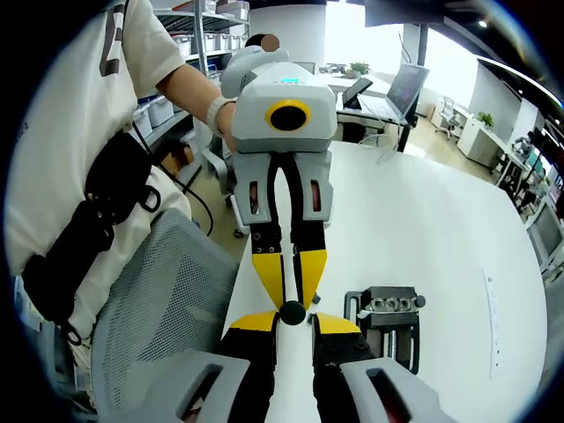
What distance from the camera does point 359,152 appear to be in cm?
55.6

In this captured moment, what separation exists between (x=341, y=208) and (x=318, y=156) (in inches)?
10.45

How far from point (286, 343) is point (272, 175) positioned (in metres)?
0.235

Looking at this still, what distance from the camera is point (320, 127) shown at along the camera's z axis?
11.2 centimetres

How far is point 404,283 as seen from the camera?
28.6 centimetres

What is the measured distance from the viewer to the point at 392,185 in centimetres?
45.1

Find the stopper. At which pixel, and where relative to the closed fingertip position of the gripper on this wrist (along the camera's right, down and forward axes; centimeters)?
(293, 310), offset (-0.3, -0.3, -0.9)

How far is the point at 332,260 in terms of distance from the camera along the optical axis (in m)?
0.323

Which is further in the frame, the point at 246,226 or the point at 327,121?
the point at 246,226

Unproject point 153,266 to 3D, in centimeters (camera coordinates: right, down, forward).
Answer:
(-18.7, 5.8, 19.9)

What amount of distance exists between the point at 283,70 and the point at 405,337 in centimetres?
34.3

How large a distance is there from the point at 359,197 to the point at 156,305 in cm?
45.2

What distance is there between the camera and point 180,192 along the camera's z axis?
271 mm

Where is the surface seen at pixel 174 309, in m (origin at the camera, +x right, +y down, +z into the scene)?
(-0.174, 0.127, 0.216)

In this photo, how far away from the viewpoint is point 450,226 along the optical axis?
0.358 meters

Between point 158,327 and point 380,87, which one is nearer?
point 158,327

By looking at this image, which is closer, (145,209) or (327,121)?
(327,121)

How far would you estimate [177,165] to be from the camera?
1.492 m
